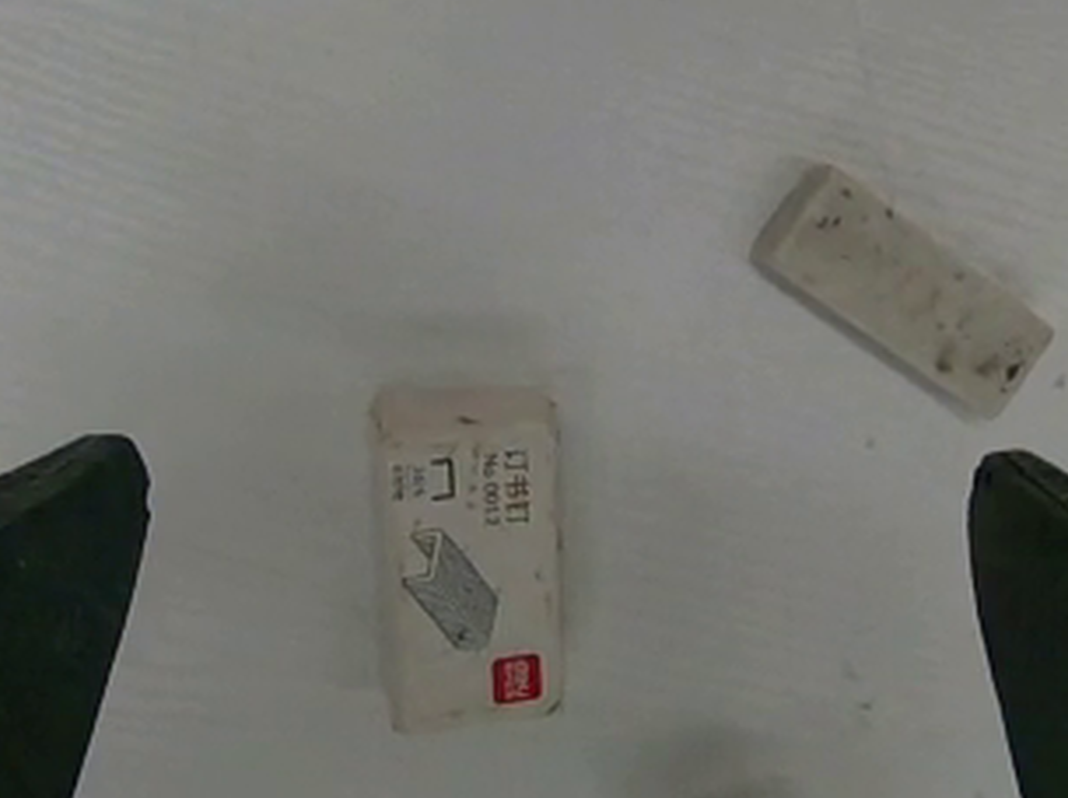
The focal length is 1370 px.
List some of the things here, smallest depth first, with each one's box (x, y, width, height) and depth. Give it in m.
1. small white box: [371, 388, 193, 344]; 0.228 m
2. beige eraser: [753, 164, 301, 252]; 0.230 m

